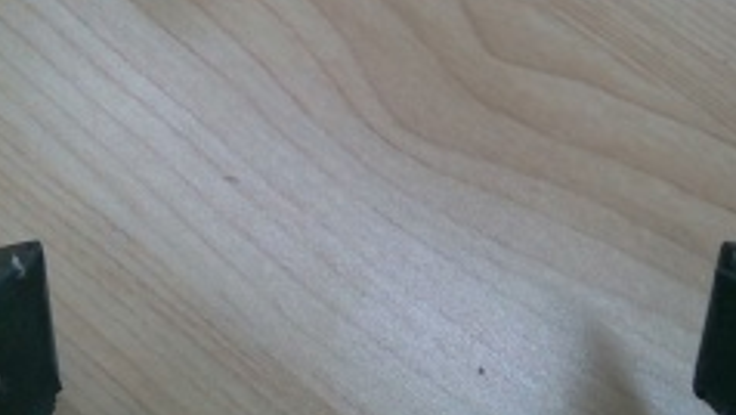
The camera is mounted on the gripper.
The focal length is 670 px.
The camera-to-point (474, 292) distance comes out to 11.5 cm.
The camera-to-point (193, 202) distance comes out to 11.8 cm.
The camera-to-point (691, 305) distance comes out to 11.8 cm.
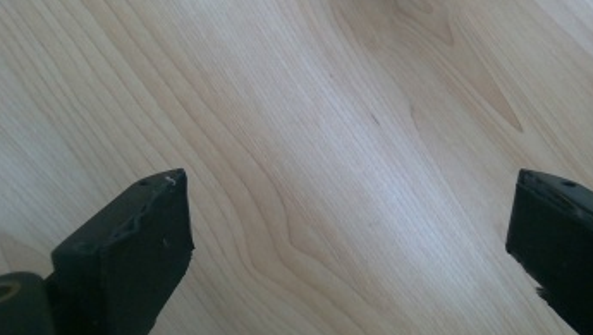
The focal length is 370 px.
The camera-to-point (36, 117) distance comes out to 22.0 cm.
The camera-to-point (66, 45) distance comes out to 22.5 cm.
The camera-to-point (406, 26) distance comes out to 23.6 cm.
